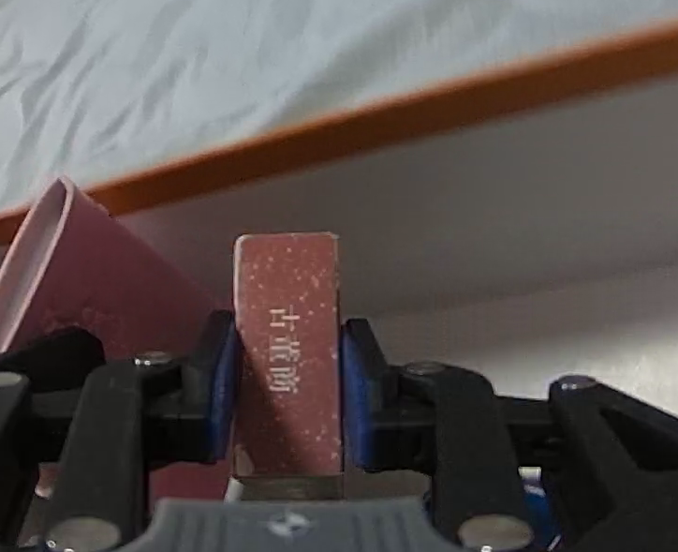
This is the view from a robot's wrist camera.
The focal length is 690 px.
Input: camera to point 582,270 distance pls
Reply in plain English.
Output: About 0.232 m.
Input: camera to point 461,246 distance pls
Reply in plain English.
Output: About 0.221 m.
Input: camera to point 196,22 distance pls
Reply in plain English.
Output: About 0.438 m.
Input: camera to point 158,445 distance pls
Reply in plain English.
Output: About 0.098 m.
